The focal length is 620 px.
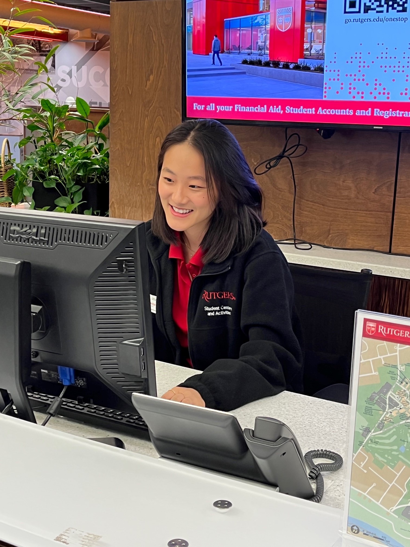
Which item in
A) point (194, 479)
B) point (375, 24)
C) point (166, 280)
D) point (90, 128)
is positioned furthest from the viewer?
point (90, 128)

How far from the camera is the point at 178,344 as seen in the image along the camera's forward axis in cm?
163

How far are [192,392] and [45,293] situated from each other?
0.32 metres

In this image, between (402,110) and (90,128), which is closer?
(402,110)

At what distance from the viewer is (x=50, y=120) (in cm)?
302

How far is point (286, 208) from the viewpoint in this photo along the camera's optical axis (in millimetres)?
2703

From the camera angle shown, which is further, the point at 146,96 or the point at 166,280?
the point at 146,96

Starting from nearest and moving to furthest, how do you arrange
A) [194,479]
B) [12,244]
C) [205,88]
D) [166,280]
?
1. [194,479]
2. [12,244]
3. [166,280]
4. [205,88]

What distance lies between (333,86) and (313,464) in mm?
1743

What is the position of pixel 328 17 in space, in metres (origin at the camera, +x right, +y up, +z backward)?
(0.45, 0.94, -2.30)

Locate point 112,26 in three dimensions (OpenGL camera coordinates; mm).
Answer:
(-426, 1145, -2891)

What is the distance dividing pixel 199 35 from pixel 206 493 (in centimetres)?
220

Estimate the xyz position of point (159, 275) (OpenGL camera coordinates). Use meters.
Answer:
(-0.12, -0.01, -1.63)

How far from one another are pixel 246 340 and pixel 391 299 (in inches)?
35.2

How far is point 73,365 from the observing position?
106cm

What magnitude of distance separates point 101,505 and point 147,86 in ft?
7.77

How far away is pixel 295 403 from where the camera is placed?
4.14ft

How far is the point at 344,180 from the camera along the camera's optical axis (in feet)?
8.38

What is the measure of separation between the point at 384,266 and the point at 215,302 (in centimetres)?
95

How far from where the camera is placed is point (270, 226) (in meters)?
2.75

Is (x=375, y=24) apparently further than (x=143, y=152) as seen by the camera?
No

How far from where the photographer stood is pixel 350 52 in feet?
7.54

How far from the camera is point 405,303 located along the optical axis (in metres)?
2.22
